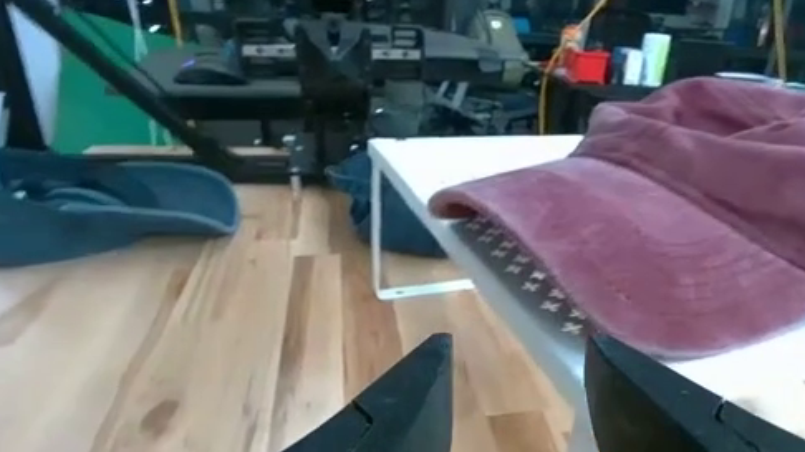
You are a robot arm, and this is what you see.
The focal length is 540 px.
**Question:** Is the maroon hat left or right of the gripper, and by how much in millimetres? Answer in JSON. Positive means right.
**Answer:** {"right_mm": 94}

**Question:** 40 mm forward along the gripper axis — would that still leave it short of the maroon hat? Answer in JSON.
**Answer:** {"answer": true}

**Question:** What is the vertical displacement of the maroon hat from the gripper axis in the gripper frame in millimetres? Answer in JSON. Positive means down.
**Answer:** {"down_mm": -5}

